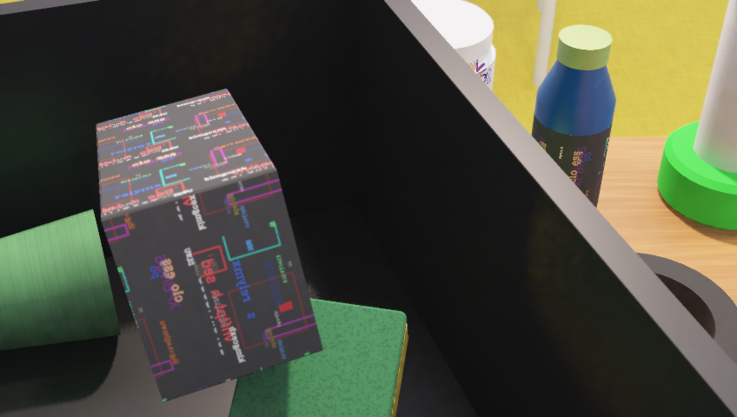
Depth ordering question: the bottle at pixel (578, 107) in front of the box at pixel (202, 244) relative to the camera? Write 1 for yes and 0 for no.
0
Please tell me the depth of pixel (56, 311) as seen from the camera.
50.5cm
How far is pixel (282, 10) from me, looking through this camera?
54.7cm
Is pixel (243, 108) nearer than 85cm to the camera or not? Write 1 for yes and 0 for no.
1
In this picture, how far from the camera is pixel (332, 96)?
59.2cm
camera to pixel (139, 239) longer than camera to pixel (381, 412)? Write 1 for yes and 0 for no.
0
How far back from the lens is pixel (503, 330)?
44.8cm
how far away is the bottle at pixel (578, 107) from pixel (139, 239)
31.0cm
